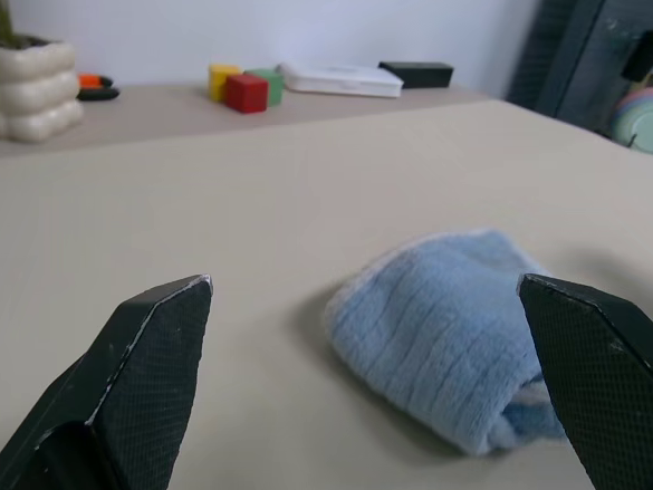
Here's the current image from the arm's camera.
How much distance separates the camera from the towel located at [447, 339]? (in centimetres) 18.9 cm
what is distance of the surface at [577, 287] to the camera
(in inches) 3.3 in
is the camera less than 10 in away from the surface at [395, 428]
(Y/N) Y
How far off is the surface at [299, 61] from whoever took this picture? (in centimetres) 73.2 cm
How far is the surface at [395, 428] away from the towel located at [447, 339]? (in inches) 1.8 in
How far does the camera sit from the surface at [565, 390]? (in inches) 3.2 in
